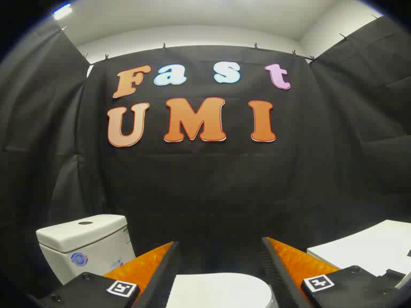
What's the length of the vector from the surface at (70, 202) to the surface at (291, 113)?

1.820m.

the depth at the surface at (318, 139)?

1.138m.

Where along the depth axis is the surface at (171, 94), counting from the camera?

1.201m.

From the surface at (318, 139), how far is the surface at (309, 112)?

0.264m.

Of the surface at (70, 202) and the surface at (309, 112), which has the smaller depth?

The surface at (70, 202).

Depth reading at the surface at (271, 144)?

1.145m.

Report the depth value at the surface at (291, 113).

1.198m.

How far back from the lens is the surface at (247, 174)?

1.097m.

